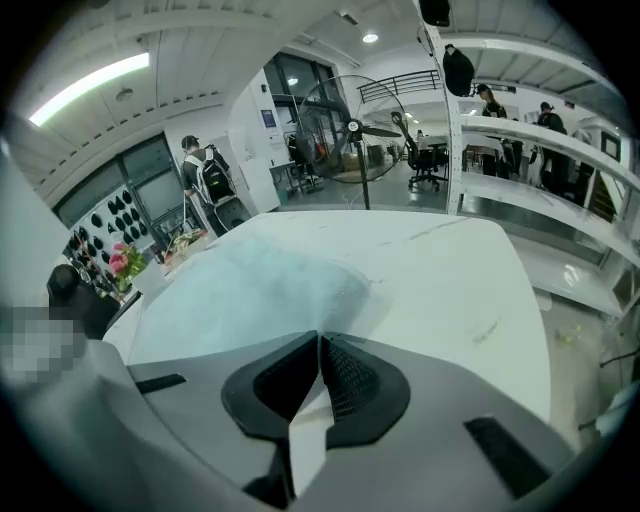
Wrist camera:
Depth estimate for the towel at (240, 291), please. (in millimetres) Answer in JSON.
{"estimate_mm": 185}

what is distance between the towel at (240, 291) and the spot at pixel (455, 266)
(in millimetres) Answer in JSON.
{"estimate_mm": 262}

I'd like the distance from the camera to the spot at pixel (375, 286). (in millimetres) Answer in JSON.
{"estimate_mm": 146}

